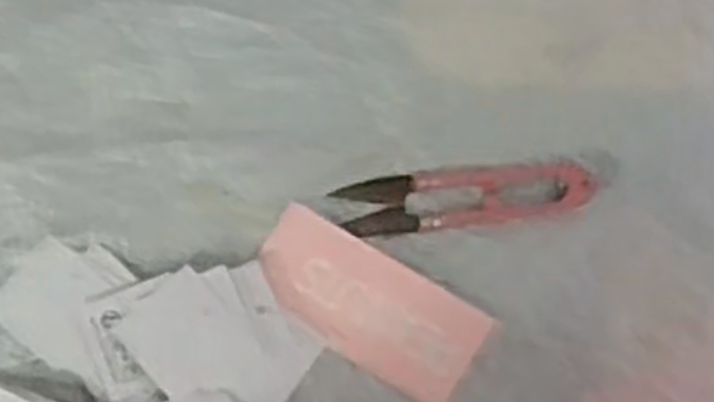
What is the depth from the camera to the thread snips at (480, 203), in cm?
44.8
